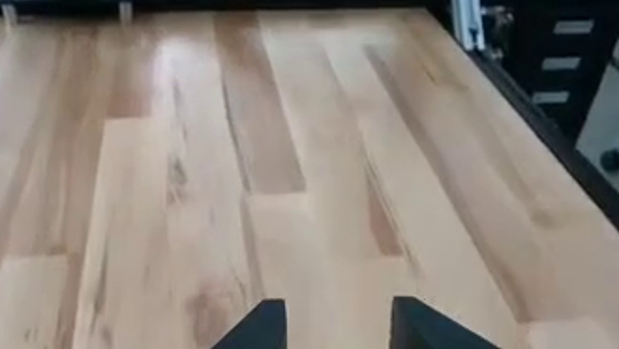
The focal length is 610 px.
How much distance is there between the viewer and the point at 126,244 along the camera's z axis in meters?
0.338

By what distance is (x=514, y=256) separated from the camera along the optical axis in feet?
1.146

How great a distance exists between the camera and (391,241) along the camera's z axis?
353mm

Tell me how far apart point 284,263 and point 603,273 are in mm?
180

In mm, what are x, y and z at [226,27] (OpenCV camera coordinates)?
(-80, -139, 589)

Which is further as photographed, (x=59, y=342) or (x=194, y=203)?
(x=194, y=203)

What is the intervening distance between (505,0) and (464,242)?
15.60 inches

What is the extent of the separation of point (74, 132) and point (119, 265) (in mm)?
144

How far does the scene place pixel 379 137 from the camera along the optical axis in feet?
1.461

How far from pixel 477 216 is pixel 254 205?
5.41 inches

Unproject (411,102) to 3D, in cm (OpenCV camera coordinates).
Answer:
(8.1, -5.6, 49.1)

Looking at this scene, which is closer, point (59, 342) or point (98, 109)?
point (59, 342)

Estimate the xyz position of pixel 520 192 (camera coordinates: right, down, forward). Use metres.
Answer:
(0.138, 0.012, 0.401)

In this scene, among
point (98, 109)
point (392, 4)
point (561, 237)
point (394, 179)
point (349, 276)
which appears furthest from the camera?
point (392, 4)

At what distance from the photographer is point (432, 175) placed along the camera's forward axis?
40.9 centimetres

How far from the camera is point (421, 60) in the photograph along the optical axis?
0.554 metres

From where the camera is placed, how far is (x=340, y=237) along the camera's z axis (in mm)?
354

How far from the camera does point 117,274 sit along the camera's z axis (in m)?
0.319

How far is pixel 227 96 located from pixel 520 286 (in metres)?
0.262

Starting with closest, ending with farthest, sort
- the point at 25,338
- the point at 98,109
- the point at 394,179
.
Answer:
1. the point at 25,338
2. the point at 394,179
3. the point at 98,109

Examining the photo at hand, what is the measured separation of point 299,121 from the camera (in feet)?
1.497

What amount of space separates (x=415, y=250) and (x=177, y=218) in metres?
0.141

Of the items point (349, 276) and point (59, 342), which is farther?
point (349, 276)
